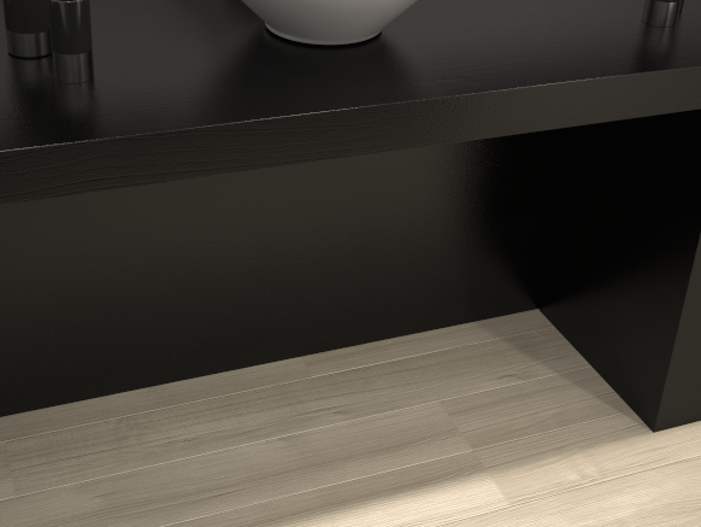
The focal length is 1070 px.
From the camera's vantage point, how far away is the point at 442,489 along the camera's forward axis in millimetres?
2147

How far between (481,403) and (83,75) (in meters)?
1.18

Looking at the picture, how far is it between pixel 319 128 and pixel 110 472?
91 cm

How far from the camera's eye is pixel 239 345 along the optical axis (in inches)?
93.8

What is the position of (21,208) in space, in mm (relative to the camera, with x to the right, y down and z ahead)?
(-625, -105, 2007)

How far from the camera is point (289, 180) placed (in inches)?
86.8

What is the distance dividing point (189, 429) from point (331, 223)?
52 cm

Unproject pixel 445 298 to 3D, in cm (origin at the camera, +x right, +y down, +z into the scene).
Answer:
(22, 8, 255)

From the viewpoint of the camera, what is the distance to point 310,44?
183cm

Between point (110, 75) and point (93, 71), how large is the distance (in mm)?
28

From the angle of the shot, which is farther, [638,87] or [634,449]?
[634,449]

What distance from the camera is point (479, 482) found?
2168 millimetres

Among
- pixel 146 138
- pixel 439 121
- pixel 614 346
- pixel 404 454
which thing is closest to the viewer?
pixel 146 138

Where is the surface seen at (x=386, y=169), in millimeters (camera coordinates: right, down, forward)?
(76, -202, 2283)

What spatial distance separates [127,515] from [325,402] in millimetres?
504

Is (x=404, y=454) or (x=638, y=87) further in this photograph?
(x=404, y=454)

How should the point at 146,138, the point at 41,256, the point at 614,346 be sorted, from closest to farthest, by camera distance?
the point at 146,138 < the point at 41,256 < the point at 614,346

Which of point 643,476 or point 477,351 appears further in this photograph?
point 477,351

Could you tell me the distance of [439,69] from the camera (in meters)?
1.76

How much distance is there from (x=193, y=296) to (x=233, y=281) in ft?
0.29

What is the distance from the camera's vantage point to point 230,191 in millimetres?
2165

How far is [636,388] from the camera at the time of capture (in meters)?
2.35

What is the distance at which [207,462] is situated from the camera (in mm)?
2169
